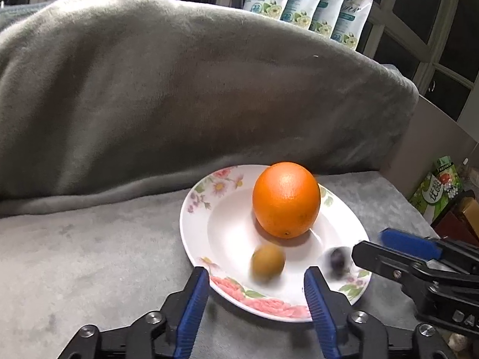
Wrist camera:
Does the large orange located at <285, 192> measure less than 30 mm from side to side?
No
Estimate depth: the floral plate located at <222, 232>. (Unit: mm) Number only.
209
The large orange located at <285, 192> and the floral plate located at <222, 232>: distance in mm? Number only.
66
